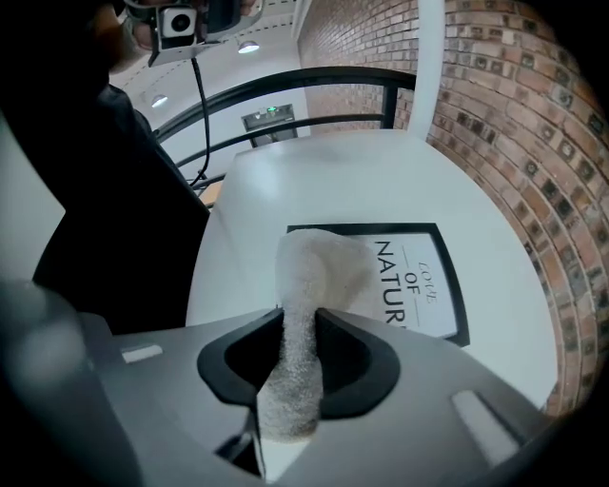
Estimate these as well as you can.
The camera depth at the spot at pixel (380, 177) is 22 centimeters.
From the spot at pixel (382, 212) to the spot at pixel (257, 211) it is 18 centimeters.
The 3D distance between the spot at pixel (329, 262) and the spot at pixel (389, 204) comes to 14 centimeters.
The picture puts the spot at pixel (257, 211) at a depth of 21 centimeters.
